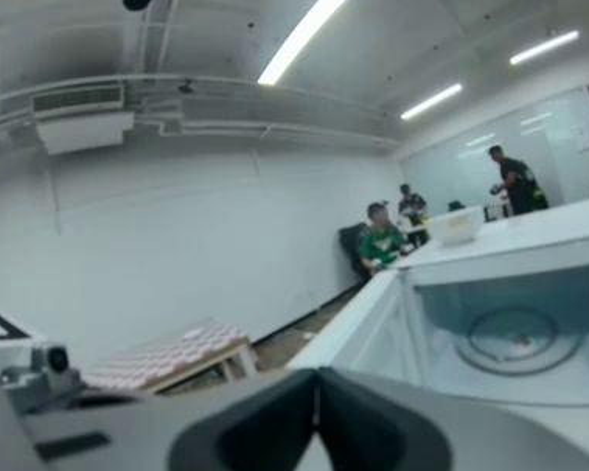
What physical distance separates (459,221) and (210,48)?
10.965 feet

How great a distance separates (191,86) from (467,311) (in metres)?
2.644

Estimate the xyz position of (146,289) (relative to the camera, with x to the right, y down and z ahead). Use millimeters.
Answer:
(-1637, 574, 2334)

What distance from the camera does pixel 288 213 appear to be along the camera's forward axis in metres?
3.538

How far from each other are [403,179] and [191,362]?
5.881m

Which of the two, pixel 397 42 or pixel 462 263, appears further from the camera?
pixel 397 42

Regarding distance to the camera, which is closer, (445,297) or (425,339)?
(425,339)

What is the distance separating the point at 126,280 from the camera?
2.246 meters

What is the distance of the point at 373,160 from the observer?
5123 mm

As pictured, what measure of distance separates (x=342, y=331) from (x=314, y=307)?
10.983ft

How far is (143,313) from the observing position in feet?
7.396

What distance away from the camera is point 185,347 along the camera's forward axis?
1161 millimetres

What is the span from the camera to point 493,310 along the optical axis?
40.7 centimetres

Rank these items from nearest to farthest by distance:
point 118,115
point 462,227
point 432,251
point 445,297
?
point 462,227 → point 432,251 → point 445,297 → point 118,115

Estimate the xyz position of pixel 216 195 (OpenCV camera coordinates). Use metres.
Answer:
(-1.027, -0.538, 3.032)

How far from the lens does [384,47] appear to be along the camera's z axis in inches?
124.86

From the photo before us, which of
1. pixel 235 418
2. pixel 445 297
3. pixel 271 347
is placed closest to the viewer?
pixel 235 418

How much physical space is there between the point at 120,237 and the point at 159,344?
159.3 cm

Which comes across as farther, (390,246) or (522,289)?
(390,246)

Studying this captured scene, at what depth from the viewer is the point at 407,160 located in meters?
5.288

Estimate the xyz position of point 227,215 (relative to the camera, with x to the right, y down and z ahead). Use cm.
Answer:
(-87.9, -27.0, 304.2)

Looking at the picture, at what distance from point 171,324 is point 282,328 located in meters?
1.408

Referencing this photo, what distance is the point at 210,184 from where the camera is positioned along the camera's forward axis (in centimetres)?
302.1
